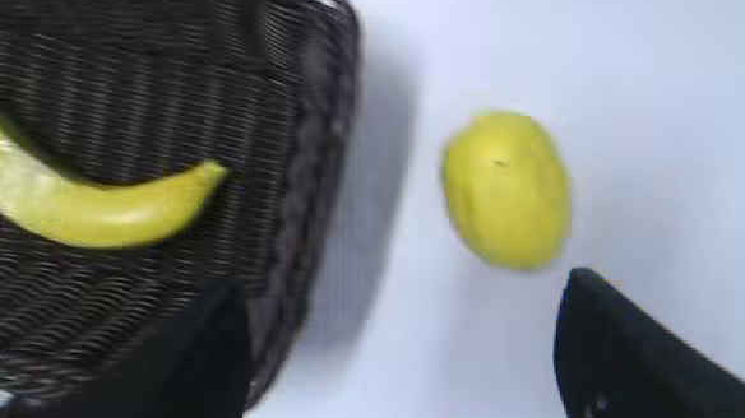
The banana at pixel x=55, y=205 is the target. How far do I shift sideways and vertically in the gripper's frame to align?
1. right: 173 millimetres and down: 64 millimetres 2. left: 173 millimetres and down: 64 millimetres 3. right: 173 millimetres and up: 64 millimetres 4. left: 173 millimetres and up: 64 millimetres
2

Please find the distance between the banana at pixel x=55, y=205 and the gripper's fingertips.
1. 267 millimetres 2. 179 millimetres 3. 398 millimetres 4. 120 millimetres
1

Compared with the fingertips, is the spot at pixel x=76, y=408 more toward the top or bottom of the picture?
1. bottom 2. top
1

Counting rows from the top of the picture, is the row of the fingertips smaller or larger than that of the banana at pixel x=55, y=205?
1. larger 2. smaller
1

